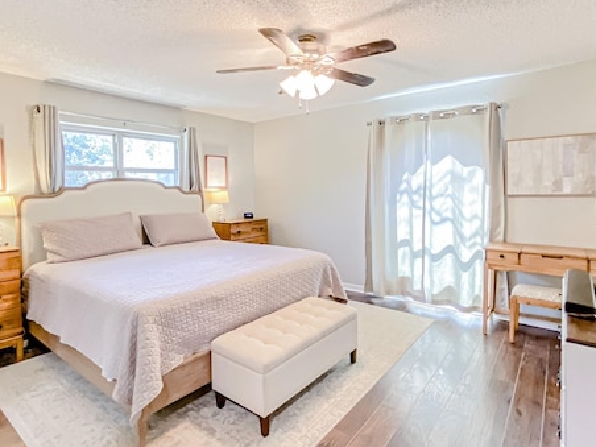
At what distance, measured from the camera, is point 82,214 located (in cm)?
351

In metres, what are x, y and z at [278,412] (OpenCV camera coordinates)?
(-0.12, 1.15, 2.24)

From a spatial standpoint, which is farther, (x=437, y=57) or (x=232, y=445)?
(x=437, y=57)

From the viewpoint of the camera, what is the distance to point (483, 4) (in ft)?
6.45

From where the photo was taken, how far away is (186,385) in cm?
213

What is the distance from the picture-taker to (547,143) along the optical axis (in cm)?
323

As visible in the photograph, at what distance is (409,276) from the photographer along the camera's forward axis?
421 centimetres

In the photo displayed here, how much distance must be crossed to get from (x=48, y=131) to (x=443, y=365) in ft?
13.3

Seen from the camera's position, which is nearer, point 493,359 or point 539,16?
point 539,16

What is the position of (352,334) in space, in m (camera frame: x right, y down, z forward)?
(0.40, 0.81, 2.70)

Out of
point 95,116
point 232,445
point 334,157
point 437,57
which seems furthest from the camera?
point 334,157

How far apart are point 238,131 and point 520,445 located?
471 centimetres

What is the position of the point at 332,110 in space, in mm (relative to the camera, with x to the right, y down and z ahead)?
(462, -1548, 4593)

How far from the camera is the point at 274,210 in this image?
17.7ft

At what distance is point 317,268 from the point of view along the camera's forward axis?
10.3 ft

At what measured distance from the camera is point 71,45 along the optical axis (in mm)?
2399

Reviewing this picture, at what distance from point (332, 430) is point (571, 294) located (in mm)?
1402

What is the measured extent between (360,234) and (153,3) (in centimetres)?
348

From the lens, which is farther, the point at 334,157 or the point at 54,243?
the point at 334,157

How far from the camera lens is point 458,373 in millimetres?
2665

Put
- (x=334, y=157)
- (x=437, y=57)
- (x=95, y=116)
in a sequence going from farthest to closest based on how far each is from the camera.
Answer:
(x=334, y=157) > (x=95, y=116) > (x=437, y=57)

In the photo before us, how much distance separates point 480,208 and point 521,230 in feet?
1.32

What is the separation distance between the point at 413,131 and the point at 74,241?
3.66 meters
